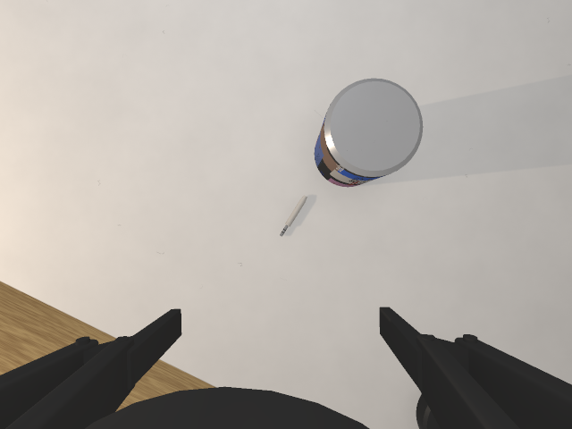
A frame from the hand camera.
Query: Which object, the surface at [488, 3] or the can at [368, 132], has more distance to the camera?
Result: That's the surface at [488, 3].
Query: In the actual world, the surface at [81, 174] is how far from the can at [368, 132] (mm)?
Result: It's about 319 mm.
Query: What's the camera depth reading for the plug at [294, 214] (mm)?
Result: Its depth is about 319 mm.
Query: Need depth of the surface at [467, 275] from the camera. (Unit: mm)
Result: The depth is 322 mm.
Query: So how far is the surface at [55, 380] from the plug at [294, 214] (mm)?
Result: About 245 mm apart.
